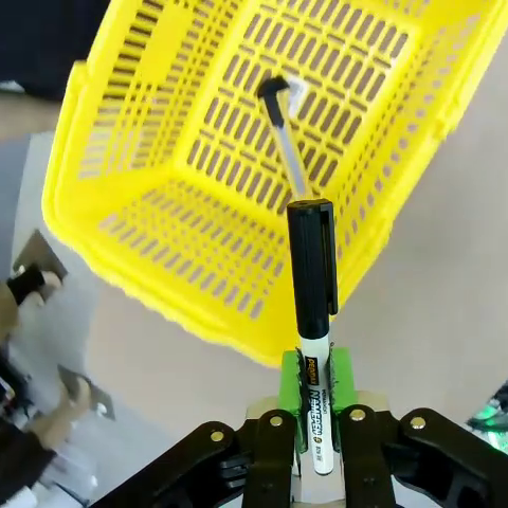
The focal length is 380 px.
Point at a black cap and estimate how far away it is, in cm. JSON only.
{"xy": [309, 217], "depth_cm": 12.1}
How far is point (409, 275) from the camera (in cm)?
45.0
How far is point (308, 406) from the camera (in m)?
0.139
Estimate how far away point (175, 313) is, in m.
0.292
